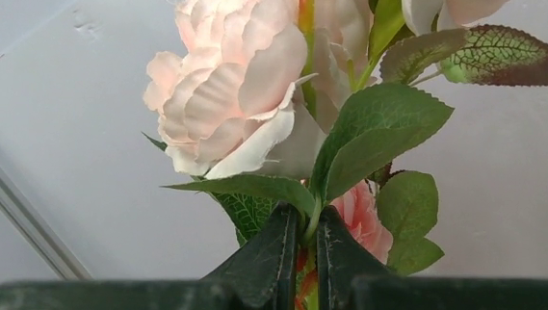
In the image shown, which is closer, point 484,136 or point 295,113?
point 295,113

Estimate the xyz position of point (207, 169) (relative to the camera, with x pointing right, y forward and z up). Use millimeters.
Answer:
(-18, 119, -4)

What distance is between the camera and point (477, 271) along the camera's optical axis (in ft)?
1.33

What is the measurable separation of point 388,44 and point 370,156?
0.117ft

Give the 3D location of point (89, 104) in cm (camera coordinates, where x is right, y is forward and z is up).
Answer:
(-23.0, 54.9, 6.3)

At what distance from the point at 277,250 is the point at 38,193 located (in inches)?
28.41

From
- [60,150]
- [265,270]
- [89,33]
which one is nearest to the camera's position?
[265,270]

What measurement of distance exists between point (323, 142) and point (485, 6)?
0.234ft

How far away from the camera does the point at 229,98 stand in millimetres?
111

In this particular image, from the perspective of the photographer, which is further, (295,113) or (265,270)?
(295,113)

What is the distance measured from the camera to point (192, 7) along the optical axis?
128mm

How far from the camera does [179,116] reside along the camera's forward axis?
0.12 metres

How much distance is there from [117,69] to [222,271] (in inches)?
18.07

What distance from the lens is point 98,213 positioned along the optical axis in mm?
667

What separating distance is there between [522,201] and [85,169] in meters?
0.56

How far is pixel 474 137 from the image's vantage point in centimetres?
34.2

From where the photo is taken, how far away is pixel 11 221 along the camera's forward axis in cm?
73.5

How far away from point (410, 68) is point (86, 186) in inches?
24.09

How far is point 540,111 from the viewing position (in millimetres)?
309

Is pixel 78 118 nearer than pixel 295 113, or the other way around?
pixel 295 113

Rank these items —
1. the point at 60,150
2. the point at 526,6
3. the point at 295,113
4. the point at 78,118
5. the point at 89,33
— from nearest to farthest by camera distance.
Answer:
the point at 295,113, the point at 526,6, the point at 89,33, the point at 78,118, the point at 60,150

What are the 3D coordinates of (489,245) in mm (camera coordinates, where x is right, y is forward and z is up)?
(212, 386, -88)

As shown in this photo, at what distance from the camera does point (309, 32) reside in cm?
11.6
